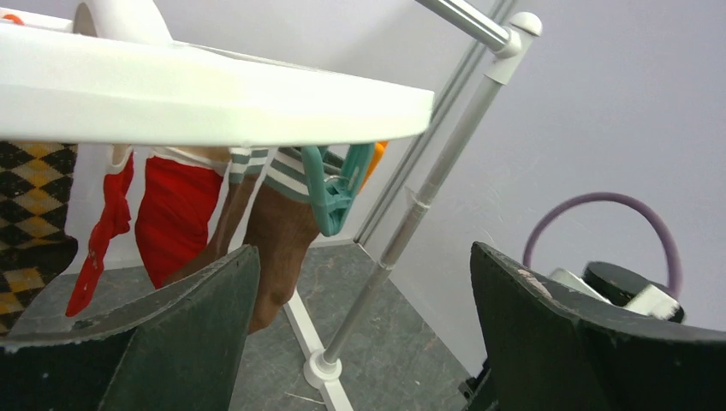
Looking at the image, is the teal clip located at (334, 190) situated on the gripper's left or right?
Left

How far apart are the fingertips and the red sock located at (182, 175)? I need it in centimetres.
~29.8 cm

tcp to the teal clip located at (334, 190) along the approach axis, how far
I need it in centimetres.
~4.1 cm

